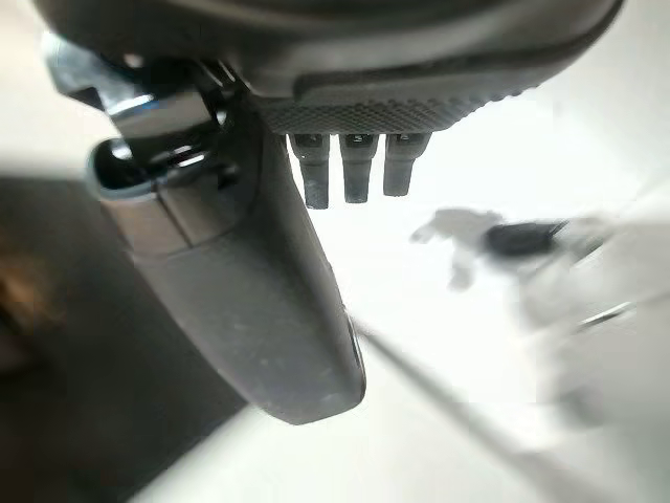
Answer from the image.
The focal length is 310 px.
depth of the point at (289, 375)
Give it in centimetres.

Approximately 8.6 centimetres

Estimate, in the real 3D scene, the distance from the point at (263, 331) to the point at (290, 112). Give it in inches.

Approximately 1.9 inches

